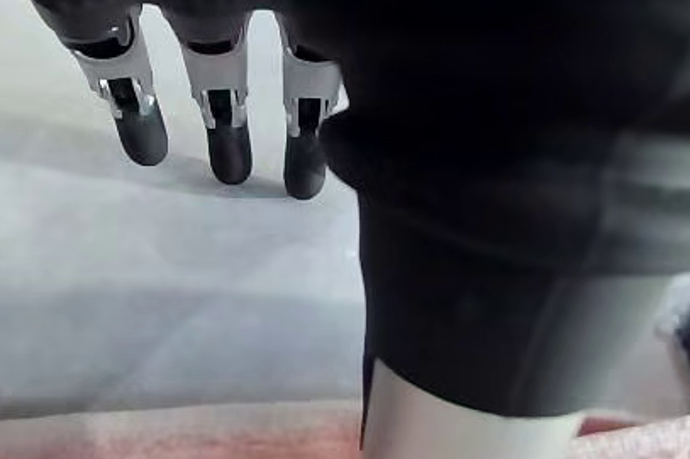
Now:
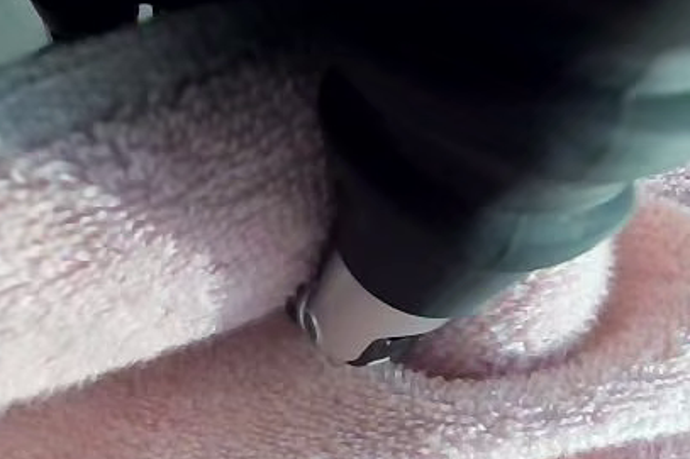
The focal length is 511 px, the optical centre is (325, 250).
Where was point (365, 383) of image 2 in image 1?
out of view
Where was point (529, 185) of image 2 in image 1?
out of view
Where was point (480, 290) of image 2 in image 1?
out of view
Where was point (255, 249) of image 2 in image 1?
out of view
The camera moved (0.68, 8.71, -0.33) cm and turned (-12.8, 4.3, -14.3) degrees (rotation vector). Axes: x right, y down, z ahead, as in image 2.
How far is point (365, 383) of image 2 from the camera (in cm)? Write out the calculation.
Match in image 1: out of view, so can't triangulate
Estimated depth ≈ 8.9 cm
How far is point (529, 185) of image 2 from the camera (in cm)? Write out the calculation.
Match in image 1: out of view, so can't triangulate
Estimated depth ≈ 6.4 cm
